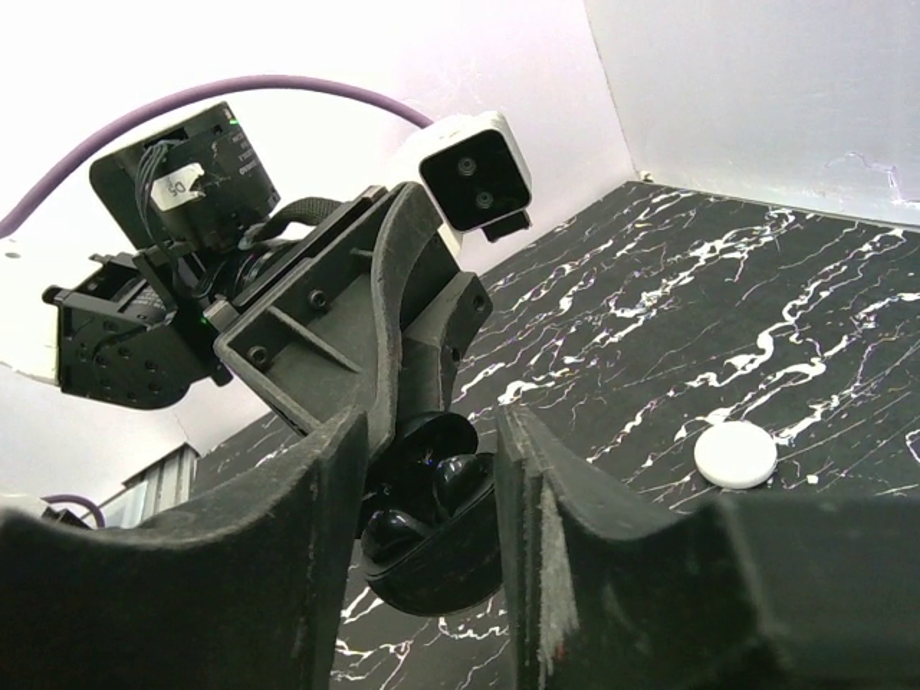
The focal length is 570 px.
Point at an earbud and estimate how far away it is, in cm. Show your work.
Pixel: (462, 475)
Edges: (436, 499), (482, 452)
Apparent size = √((482 - 436)² + (499 - 452)²) = 66 px
True size ≈ 1.7 cm
Depth = focal length · true size / apparent size = 570 · 1.7 / 66 = 14.7 cm
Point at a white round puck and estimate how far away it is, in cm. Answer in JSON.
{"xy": [733, 453], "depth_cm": 36.2}
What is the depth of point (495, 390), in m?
0.554
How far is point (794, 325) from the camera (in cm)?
45.2
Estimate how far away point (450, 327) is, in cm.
22.9
